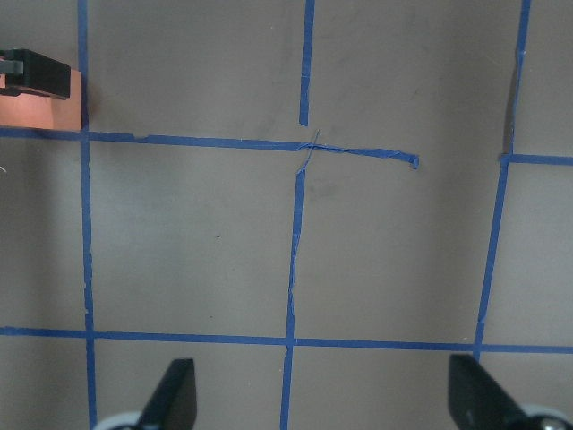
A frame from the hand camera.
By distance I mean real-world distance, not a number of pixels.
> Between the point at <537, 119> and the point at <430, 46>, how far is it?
Roughly 15.1 centimeters
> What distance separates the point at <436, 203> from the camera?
Roughly 49.0 centimeters
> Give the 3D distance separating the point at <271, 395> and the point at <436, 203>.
Roughly 31.4 centimeters
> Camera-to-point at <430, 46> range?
Roughly 45.7 centimeters
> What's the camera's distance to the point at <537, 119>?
Roughly 47.4 centimeters
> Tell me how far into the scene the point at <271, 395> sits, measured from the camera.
Roughly 52.8 centimeters
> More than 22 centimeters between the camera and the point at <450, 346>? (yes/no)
Yes
